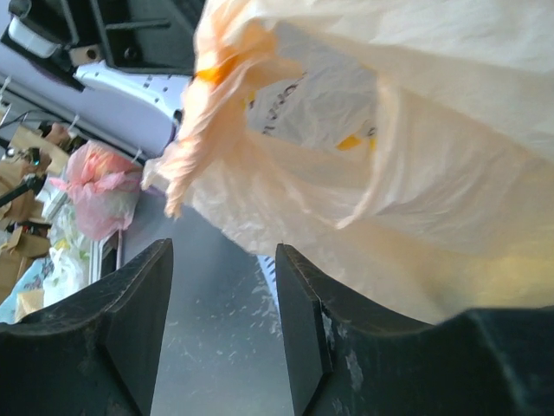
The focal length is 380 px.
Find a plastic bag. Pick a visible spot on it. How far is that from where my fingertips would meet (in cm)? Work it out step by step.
Where the fingertips would meet: pixel (220, 251), depth ~ 14.9 cm
Plastic bag: pixel (102, 175), depth ~ 82.6 cm
Ahead = object depth - fingertip depth = 82.6 - 14.9 = 67.7 cm
Right of the fingertips ~ -27.4 cm
Down from the fingertips ~ -9.1 cm
Total distance = sqrt(ahead**2 + right**2 + down**2) = sqrt(67.7**2 + (-27.4)**2 + (-9.1)**2) = 73.6 cm
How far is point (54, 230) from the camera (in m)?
1.129
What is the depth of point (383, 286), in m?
0.219
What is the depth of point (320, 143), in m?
0.173
